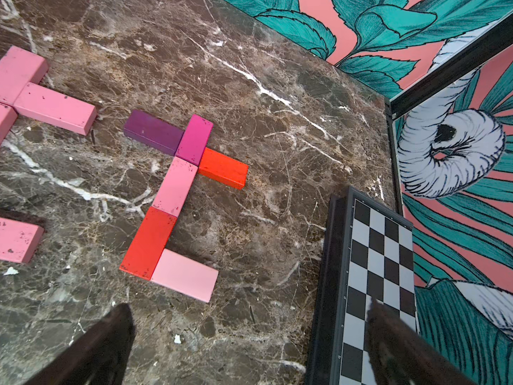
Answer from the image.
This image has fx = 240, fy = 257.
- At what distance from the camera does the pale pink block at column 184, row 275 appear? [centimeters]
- It's 24 cm away.
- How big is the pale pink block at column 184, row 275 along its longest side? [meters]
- Somewhere around 0.06 m.
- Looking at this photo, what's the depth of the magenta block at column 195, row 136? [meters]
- I'd say 0.29 m.
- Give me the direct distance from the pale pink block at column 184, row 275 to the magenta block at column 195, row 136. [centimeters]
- Just about 15 cm.
